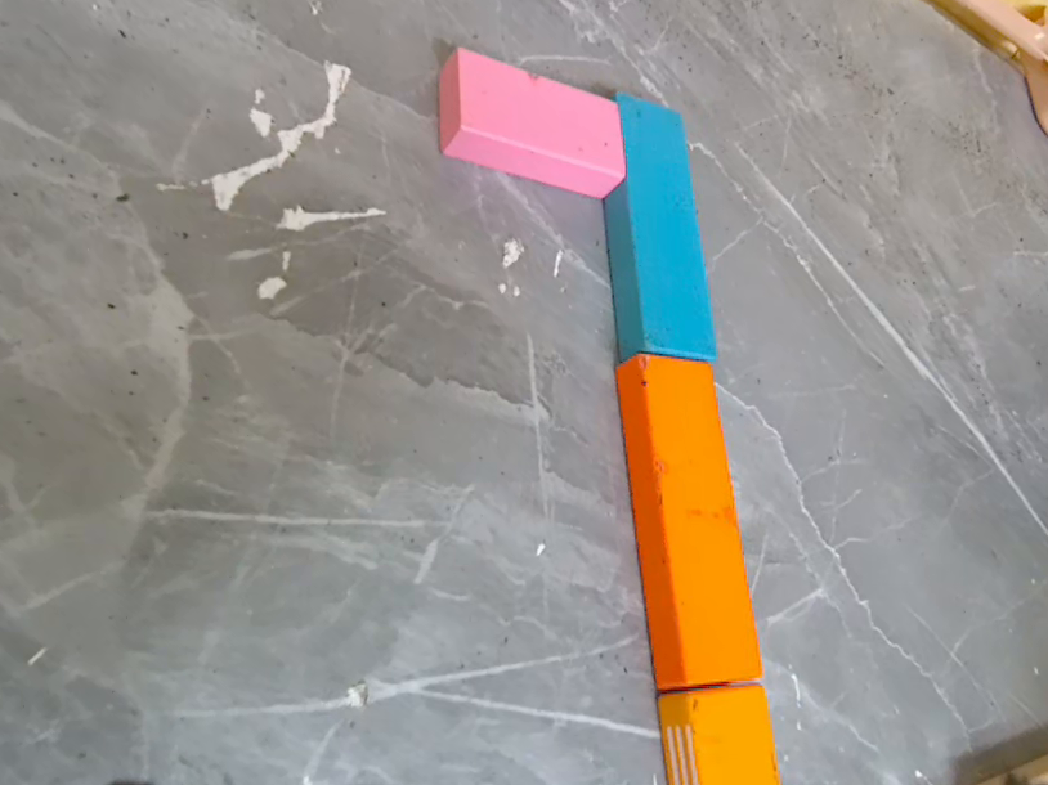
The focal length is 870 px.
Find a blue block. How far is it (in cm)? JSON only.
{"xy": [649, 211], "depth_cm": 28.4}
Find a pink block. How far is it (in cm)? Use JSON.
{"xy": [520, 125], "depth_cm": 26.4}
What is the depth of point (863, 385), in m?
0.336
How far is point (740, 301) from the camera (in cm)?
31.5
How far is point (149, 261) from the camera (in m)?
0.204
